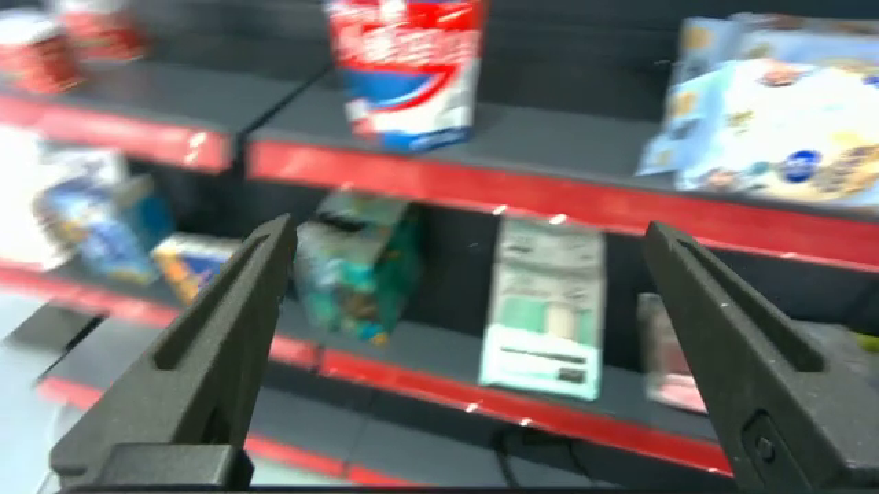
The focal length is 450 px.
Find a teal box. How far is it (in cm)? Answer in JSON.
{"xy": [111, 218], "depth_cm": 70.9}
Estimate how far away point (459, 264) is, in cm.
85.0
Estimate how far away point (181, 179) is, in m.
0.898
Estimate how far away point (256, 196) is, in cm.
87.3
